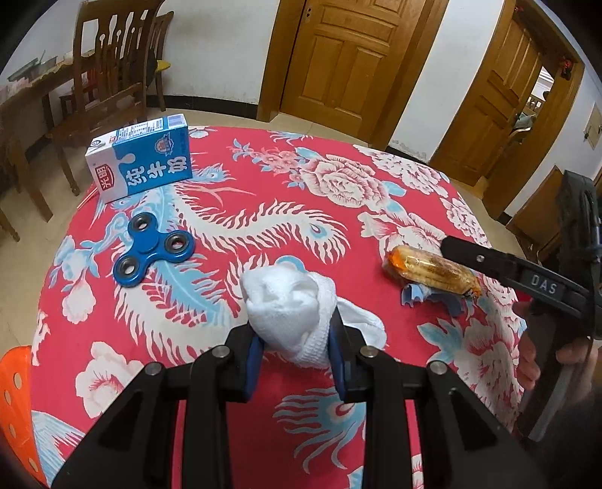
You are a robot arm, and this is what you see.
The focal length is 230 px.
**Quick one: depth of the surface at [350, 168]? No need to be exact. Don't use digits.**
twelve inches

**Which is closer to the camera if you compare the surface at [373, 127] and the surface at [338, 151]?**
the surface at [338, 151]

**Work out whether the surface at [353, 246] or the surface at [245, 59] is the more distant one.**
the surface at [245, 59]

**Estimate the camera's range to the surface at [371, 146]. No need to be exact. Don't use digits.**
sixty-one inches

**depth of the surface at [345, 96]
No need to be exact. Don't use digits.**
fifty-eight inches

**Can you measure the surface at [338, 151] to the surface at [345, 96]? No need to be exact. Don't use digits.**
sixty-two inches

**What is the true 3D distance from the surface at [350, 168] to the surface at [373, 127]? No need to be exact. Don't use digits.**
sixty-four inches

